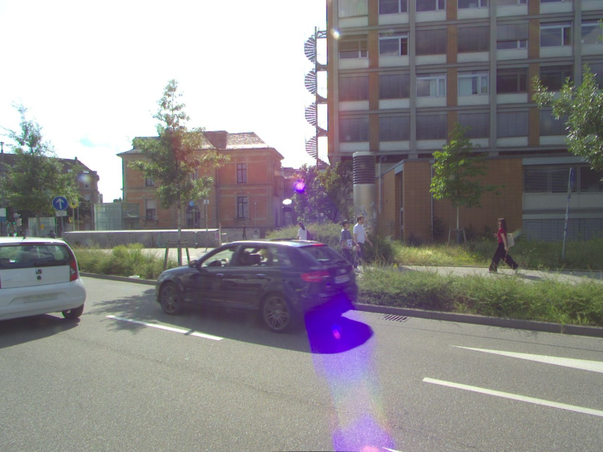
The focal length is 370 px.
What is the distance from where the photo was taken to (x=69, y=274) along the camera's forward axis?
256 inches

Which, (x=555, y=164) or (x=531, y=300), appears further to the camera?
(x=555, y=164)

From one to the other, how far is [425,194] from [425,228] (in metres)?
1.89

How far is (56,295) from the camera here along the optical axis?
629 centimetres

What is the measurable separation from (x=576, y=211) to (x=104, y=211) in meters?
41.3

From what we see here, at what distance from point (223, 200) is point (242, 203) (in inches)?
97.7

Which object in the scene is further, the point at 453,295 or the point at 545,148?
the point at 545,148

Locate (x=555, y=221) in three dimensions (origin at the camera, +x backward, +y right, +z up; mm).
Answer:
(-19772, 13868, 234)

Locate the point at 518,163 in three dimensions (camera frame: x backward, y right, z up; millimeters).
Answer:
(-20002, 11880, 3295)

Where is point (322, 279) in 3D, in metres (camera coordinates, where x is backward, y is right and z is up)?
(-5.49, 0.31, -0.76)

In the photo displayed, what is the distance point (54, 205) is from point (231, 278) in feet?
57.2

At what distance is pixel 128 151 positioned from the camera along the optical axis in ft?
162

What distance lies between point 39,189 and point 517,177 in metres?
24.2

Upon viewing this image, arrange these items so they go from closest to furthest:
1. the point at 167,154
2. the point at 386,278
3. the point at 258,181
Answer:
the point at 386,278 → the point at 167,154 → the point at 258,181

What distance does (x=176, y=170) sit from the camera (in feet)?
39.7

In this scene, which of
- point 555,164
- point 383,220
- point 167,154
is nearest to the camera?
point 167,154

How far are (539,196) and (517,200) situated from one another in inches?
49.1

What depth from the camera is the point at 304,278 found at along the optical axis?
5575 millimetres

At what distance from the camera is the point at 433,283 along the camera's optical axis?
7.17 metres

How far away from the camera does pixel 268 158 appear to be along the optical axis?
46.7 meters

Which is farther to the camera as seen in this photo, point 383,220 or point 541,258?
point 383,220

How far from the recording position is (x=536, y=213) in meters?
20.0

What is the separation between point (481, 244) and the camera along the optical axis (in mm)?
15919
